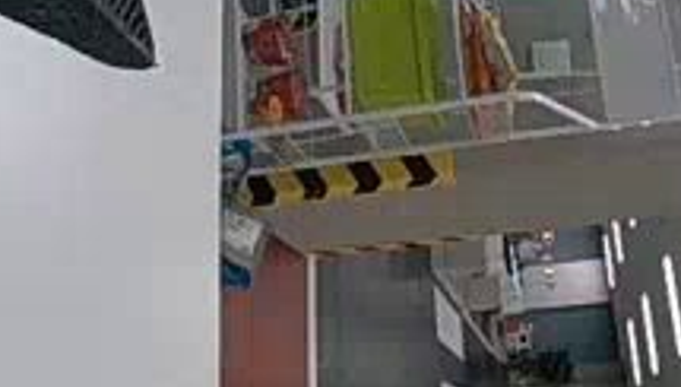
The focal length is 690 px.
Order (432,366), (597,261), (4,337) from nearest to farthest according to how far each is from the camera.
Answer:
(4,337), (432,366), (597,261)

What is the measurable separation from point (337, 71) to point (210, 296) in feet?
5.872

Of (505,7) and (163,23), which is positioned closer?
(163,23)

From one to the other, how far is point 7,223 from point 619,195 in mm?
2496

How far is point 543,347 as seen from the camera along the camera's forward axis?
29.047 ft

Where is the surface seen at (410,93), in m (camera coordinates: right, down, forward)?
(0.172, -0.238, 1.666)

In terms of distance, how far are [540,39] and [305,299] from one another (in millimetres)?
1654

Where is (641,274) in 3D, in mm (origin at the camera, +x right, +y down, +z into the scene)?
(3514, 938, 7620)

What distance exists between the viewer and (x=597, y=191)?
249.9cm

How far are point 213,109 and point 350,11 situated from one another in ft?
4.205

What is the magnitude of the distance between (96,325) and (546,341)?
29.927ft

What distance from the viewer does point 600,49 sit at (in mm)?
1768

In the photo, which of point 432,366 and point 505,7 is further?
point 432,366

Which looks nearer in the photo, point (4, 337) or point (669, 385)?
point (4, 337)

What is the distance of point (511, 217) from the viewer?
2748mm

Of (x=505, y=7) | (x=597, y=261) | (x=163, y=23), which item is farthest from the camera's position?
(x=597, y=261)

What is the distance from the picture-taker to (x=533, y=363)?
8884 mm

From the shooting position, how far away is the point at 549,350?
28.917 feet

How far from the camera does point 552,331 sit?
8849 millimetres

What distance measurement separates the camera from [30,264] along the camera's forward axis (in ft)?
1.157

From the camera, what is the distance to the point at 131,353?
0.420 metres

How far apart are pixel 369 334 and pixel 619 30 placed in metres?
2.745

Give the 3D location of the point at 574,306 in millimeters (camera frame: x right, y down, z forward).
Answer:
(3122, 1495, 8779)
